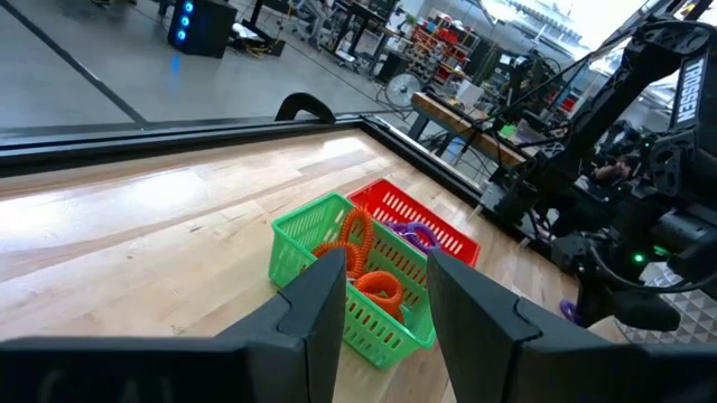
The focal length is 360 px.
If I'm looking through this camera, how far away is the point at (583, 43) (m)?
3.46 meters
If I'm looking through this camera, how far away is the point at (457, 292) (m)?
0.08 meters
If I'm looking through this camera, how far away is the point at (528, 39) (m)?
3.42 meters
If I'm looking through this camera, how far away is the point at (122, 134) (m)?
0.35 meters
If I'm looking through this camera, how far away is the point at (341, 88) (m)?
4.01 meters
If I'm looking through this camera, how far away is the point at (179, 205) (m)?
0.33 meters
